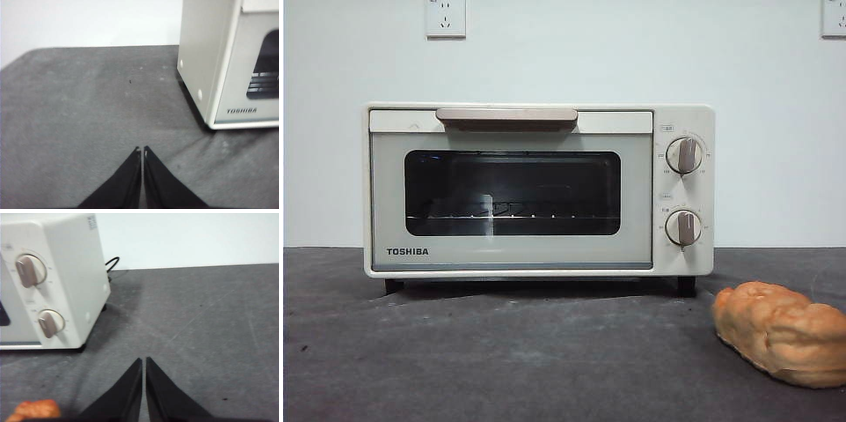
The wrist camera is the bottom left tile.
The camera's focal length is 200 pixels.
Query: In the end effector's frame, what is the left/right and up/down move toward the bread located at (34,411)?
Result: left by 11.5 cm, down by 9.6 cm
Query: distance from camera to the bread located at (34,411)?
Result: approx. 20.7 cm
